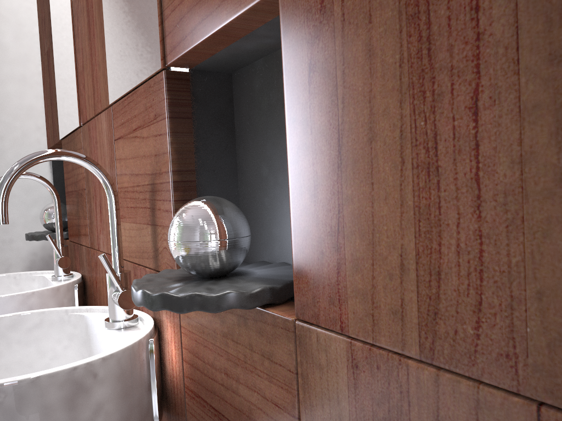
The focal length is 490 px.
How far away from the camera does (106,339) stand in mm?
820

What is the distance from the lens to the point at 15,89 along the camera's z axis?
5.68 feet

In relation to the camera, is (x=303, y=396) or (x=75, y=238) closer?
(x=303, y=396)

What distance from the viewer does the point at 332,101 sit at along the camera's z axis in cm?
41

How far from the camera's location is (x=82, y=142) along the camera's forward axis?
1.27 metres

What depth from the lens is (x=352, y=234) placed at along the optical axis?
0.40m

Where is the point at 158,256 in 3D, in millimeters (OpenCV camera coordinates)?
(-205, 78, 814)

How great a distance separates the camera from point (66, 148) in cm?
147

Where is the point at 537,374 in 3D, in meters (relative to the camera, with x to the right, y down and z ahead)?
(0.14, 0.09, 0.27)

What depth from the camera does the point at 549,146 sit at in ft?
0.85

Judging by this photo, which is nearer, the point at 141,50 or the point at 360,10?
the point at 360,10

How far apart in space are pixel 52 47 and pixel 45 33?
5.4 inches

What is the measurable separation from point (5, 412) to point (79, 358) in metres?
0.39

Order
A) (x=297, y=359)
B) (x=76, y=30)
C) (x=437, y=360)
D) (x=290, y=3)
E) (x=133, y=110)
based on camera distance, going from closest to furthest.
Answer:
(x=437, y=360) < (x=290, y=3) < (x=297, y=359) < (x=133, y=110) < (x=76, y=30)

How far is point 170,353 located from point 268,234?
260 millimetres

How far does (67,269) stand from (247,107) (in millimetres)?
891

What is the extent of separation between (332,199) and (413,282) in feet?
0.34

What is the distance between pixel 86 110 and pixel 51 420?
0.79 meters

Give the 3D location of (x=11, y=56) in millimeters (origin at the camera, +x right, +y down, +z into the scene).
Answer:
(-955, -546, 1726)

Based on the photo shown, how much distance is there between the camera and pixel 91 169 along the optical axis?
822 mm

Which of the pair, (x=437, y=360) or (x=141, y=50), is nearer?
(x=437, y=360)

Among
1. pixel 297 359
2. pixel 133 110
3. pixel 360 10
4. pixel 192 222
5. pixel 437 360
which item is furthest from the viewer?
pixel 133 110

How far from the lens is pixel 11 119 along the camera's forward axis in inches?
68.0
